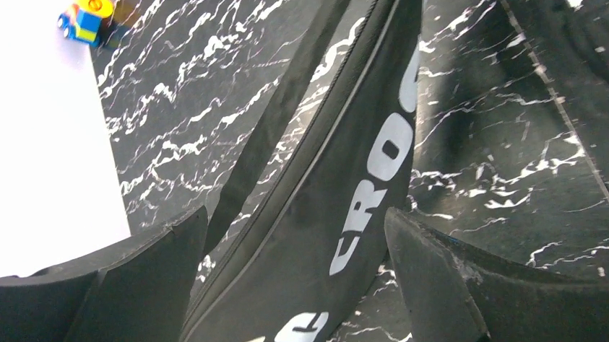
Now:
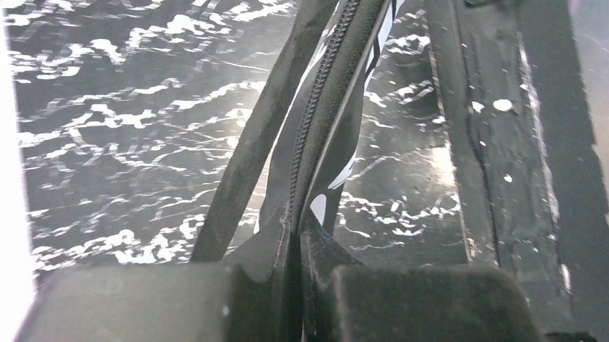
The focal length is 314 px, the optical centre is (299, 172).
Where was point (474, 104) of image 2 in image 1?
[570, 0]
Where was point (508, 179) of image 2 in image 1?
out of view
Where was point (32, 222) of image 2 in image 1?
hidden
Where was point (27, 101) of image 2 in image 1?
[121, 155]
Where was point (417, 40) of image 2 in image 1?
out of view
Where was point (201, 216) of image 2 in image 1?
hidden
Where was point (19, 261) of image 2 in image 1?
hidden
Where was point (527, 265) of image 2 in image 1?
out of view
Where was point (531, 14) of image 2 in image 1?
out of view
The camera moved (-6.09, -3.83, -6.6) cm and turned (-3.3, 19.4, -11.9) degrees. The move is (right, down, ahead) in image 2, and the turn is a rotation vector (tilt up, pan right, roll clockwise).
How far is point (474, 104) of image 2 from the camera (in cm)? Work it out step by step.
In image 1: (570, 0)
Lens distortion: small
With the camera's turn undone = (570, 0) rotated by (3.3, -19.4, 11.9) degrees = (450, 54)
Disparity in y = 54 - 104 = -50 px
Pixels from centre = 54 - 172 = -118 px
Depth = (focal length × move down - pixels from centre × move ahead) / disparity = (314 × (-3.83) - (-118) × (-6.6)) / (-50) = (-1202.62 - 778.8) / (-50) = -1981.42 / (-50) = 39.6 cm
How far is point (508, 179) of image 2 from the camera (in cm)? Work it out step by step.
In image 1: out of view, so can't triangulate
Depth ≈ 38.1 cm
